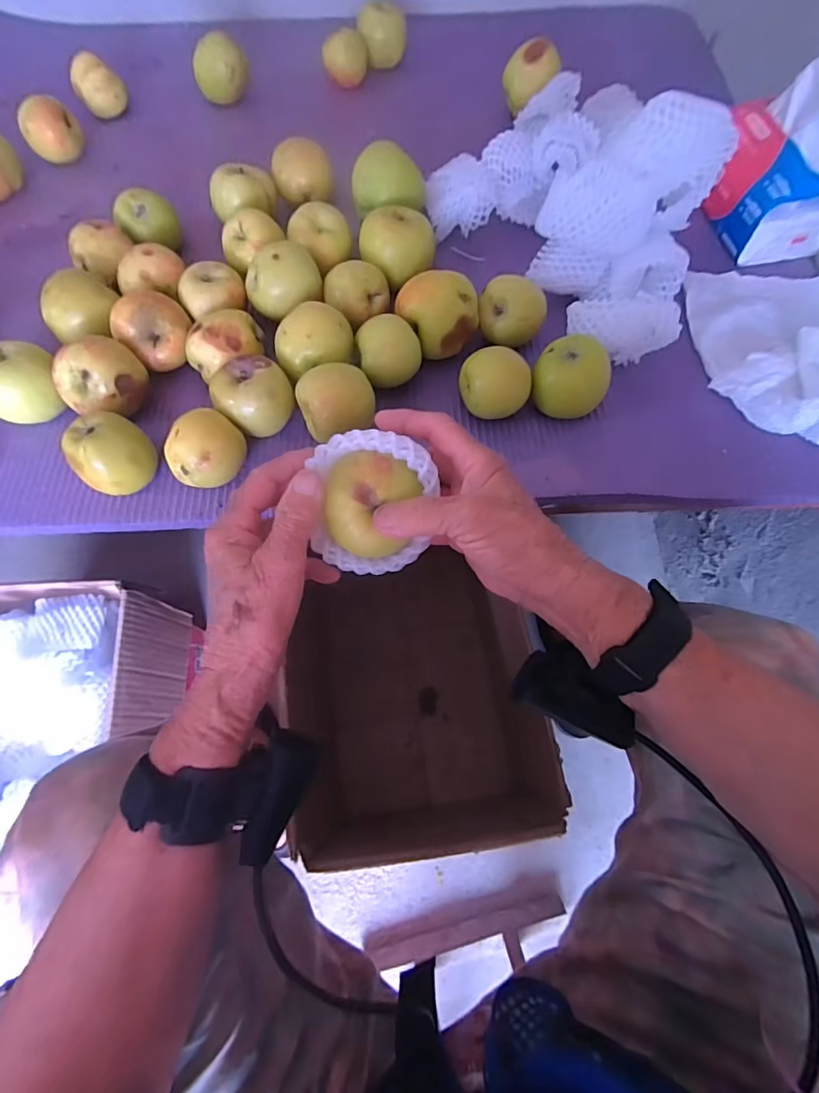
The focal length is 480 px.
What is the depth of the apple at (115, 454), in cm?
38.0
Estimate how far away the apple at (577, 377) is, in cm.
41.0
